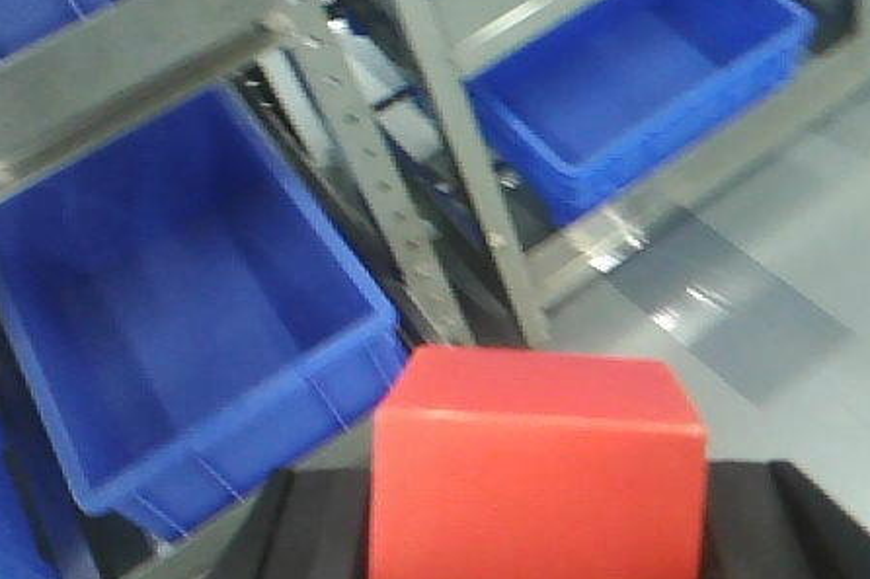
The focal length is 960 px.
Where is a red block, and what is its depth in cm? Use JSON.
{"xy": [535, 556], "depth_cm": 9.9}
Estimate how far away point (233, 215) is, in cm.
141.5
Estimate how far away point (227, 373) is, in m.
1.32
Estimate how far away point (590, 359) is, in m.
0.12
